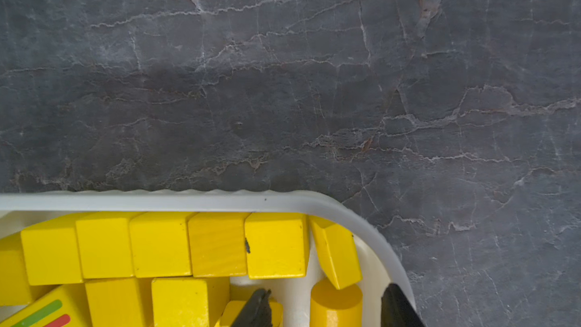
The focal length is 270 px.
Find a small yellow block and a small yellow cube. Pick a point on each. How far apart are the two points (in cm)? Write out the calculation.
Small yellow block: pixel (276, 231), depth ≈ 14.2 cm
Small yellow cube: pixel (158, 229), depth ≈ 14.4 cm
Difference in the image plane ≈ 6.3 cm
Depth difference = 14.4 - 14.2 = 0.2 cm
Distance = sqrt(difference in the image plane^2 + depth difference^2) = sqrt(6.3^2 + 0.2^2) = 6.3 cm
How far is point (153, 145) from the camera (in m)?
0.170
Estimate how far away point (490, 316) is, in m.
0.173
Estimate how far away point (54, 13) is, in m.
0.169
